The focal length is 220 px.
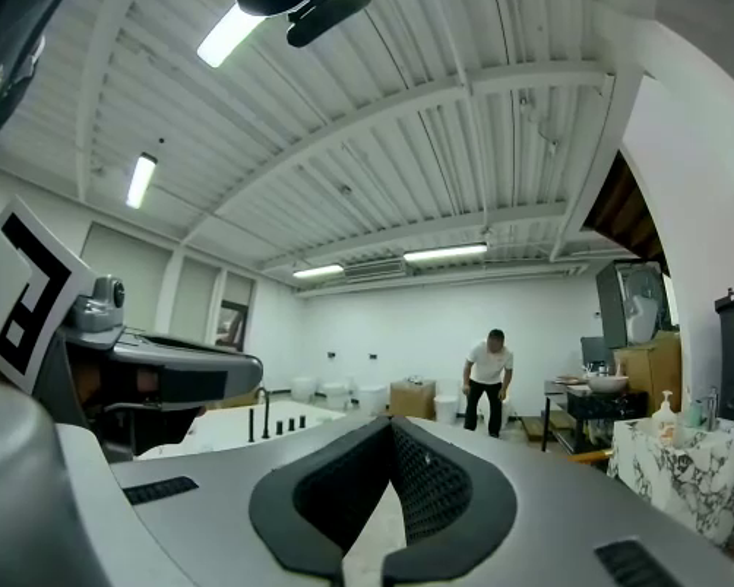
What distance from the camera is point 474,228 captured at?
2.46 metres

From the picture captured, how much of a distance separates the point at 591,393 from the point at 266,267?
5026 mm

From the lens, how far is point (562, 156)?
1401 mm

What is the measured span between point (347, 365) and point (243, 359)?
466.5 cm

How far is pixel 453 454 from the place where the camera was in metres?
0.06

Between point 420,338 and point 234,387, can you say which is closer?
point 234,387

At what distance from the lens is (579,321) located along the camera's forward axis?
2611 millimetres

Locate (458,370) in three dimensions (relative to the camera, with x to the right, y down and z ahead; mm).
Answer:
(1551, 1313, 3431)

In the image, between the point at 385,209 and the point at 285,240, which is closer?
the point at 385,209

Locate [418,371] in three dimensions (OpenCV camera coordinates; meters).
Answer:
(0.928, 1.421, 3.768)

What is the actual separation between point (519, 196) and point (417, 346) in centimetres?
292.0

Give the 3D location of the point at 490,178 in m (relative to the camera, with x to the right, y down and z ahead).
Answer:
(1.230, -1.205, 1.929)

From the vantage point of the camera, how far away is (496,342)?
6.736ft

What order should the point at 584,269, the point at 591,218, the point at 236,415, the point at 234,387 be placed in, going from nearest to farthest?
the point at 234,387 → the point at 236,415 → the point at 591,218 → the point at 584,269

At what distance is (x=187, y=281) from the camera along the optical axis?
3651 mm

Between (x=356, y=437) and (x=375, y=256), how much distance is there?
3920 mm

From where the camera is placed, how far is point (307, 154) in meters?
1.71

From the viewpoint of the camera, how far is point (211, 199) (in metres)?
2.56

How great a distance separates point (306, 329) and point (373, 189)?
3952 millimetres

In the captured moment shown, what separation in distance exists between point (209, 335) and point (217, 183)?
2793 mm

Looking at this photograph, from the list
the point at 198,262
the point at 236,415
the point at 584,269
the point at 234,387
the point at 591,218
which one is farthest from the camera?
the point at 198,262

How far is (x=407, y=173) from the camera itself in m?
2.10

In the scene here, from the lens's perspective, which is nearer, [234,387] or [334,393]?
[234,387]
